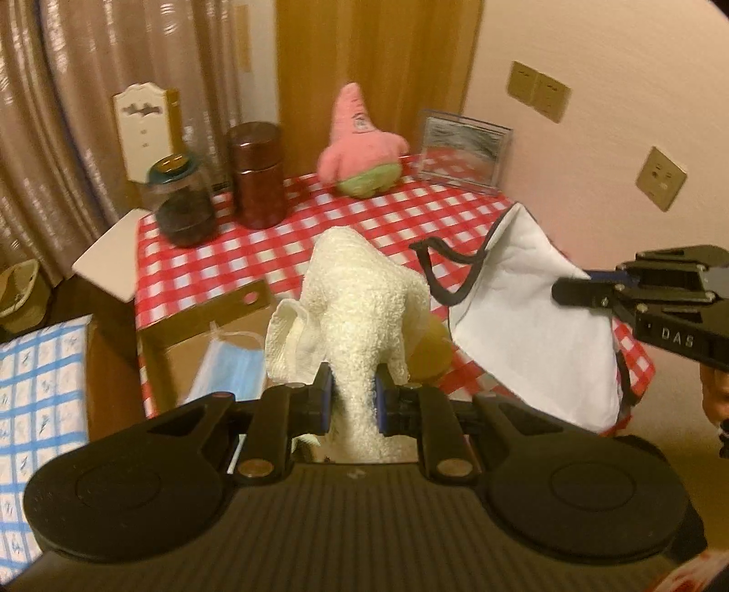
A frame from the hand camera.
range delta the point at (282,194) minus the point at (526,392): 41.8 cm.
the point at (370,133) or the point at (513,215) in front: The point at (513,215).
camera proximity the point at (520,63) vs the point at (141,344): The point at (141,344).
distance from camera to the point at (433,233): 67.8 cm.
